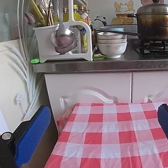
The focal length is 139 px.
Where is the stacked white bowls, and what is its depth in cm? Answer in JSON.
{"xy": [112, 45], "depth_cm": 55.8}
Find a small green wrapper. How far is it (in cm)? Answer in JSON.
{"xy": [99, 56], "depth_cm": 57.5}
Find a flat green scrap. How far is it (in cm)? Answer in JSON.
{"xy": [34, 60], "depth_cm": 56.6}
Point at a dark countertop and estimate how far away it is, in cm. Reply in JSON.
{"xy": [149, 63], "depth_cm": 53.9}
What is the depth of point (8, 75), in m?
0.467
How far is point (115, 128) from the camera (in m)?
0.452
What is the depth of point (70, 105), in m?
0.646
